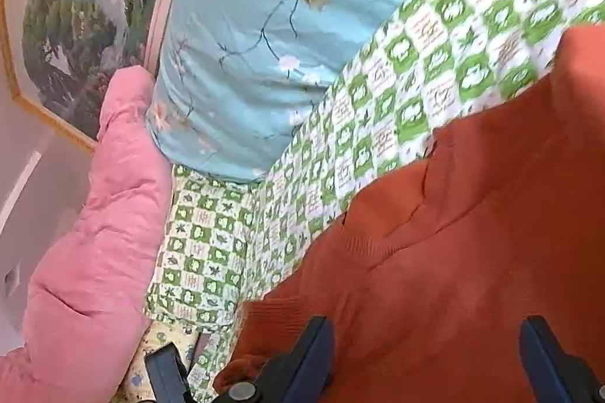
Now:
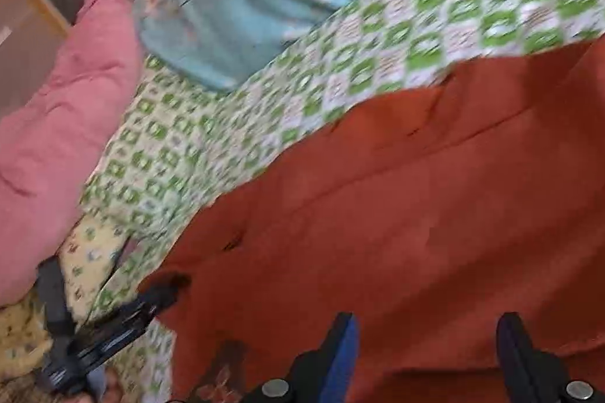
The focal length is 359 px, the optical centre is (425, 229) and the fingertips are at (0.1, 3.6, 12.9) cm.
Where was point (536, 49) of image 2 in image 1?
[513, 92]
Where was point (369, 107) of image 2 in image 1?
[368, 193]
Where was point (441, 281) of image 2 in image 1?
[462, 360]
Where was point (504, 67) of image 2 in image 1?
[486, 121]
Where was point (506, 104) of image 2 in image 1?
[497, 164]
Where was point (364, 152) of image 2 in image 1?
[375, 239]
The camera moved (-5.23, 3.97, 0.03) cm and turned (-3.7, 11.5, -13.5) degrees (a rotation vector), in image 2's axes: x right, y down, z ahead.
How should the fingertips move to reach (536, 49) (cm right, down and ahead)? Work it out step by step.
Match in image 1: (513, 92)
Lens distortion: too large to triangulate
Depth ≈ 27.3 cm
Right of the camera ≈ 9.6 cm
Down from the camera ≈ -15.6 cm
From the fingertips = (right, down, depth) - fingertips = (9.6, -15.6, 27.3) - (0.1, 3.6, 12.9) = (9.5, -19.2, 14.4) cm
Between the fingers? no
